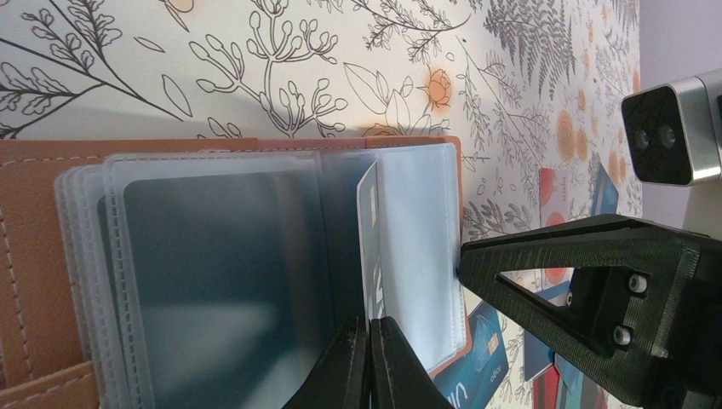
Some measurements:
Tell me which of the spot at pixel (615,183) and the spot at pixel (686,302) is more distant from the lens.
The spot at pixel (615,183).

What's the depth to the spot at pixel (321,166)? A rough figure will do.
~5 inches.

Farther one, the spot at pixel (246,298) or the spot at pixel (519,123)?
The spot at pixel (519,123).

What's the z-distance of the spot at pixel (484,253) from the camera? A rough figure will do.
~6 inches.

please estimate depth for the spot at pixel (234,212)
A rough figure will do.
~4 inches.

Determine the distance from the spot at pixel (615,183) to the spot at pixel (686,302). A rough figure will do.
~12 inches.

